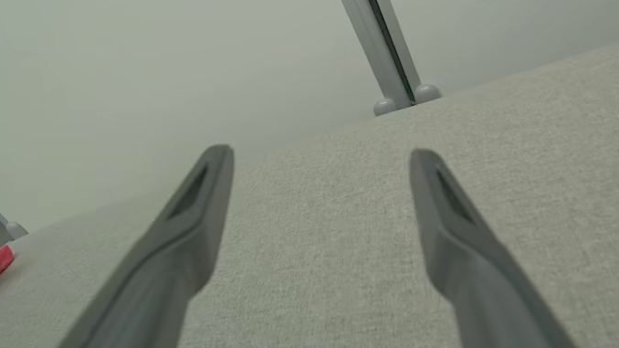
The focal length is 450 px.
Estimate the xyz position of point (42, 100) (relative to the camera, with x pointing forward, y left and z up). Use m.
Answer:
(0.862, 0.513, 0.143)

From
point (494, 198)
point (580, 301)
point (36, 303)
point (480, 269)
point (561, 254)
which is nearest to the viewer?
point (480, 269)

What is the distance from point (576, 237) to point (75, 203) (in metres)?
1.040

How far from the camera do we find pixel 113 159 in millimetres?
916

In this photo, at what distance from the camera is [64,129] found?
894 millimetres

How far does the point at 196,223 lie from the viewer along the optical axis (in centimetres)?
8.3

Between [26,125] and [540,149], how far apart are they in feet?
3.144

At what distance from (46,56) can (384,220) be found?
76.6 centimetres

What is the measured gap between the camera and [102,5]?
0.716 metres

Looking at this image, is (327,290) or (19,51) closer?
(327,290)

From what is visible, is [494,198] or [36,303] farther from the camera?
[36,303]

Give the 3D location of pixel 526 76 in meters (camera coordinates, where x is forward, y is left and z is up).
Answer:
(0.380, -0.191, 0.086)

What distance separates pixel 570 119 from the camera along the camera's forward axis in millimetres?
294

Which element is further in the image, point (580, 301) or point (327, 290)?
point (327, 290)

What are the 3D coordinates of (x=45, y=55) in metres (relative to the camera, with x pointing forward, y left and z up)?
(0.798, 0.475, 0.214)

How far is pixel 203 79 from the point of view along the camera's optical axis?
76.0 cm

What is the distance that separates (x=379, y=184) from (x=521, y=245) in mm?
119

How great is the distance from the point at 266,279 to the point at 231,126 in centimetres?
54.2

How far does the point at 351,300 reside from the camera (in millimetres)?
257

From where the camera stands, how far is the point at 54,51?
78.9 centimetres

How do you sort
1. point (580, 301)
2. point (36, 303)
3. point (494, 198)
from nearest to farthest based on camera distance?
point (580, 301)
point (494, 198)
point (36, 303)

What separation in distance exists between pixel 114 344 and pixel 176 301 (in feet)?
0.042

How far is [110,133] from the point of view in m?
0.879
